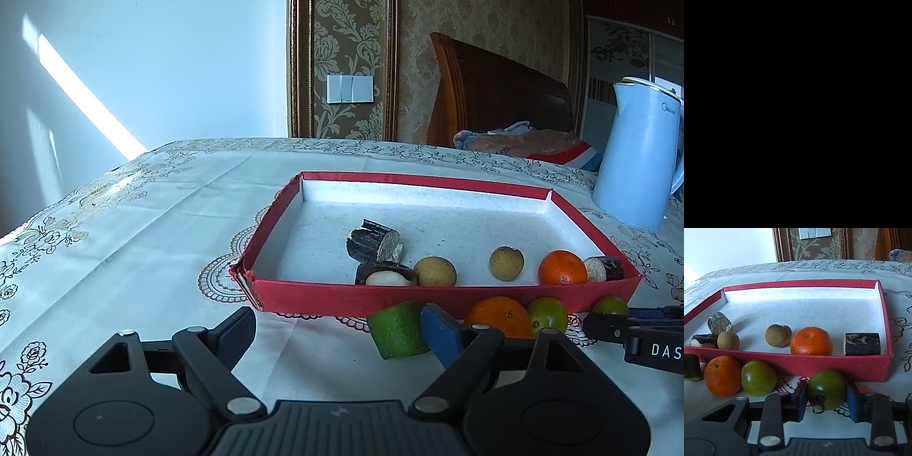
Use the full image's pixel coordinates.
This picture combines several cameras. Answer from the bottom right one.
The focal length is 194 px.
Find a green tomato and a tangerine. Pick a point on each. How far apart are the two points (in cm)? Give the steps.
Green tomato: at (759, 378), depth: about 16.0 cm
Tangerine: at (811, 341), depth: about 18.4 cm
Offset across the image: about 5.5 cm
Depth offset = 18.4 - 16.0 = 2.4 cm
Total distance = sqrt(offset across the image^2 + depth offset^2) = sqrt(5.5^2 + 2.4^2) = 6.0 cm
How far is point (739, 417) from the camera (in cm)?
6.8
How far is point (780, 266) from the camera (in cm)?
58.8
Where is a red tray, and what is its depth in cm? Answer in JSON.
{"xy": [806, 365], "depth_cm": 17.2}
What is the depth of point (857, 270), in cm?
47.5
